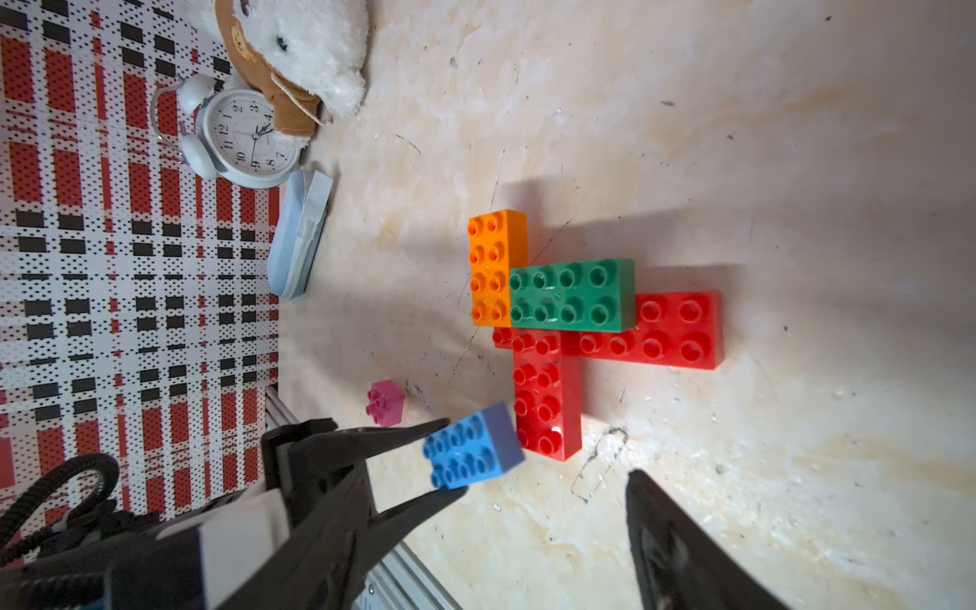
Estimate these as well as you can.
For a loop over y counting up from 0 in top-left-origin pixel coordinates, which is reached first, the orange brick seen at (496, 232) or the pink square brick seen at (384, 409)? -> the orange brick
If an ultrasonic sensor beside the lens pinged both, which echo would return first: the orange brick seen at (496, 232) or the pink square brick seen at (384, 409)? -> the orange brick
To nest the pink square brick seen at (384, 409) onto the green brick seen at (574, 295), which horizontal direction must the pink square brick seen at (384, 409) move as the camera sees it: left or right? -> right
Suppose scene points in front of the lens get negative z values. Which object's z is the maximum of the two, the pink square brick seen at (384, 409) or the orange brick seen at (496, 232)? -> the orange brick
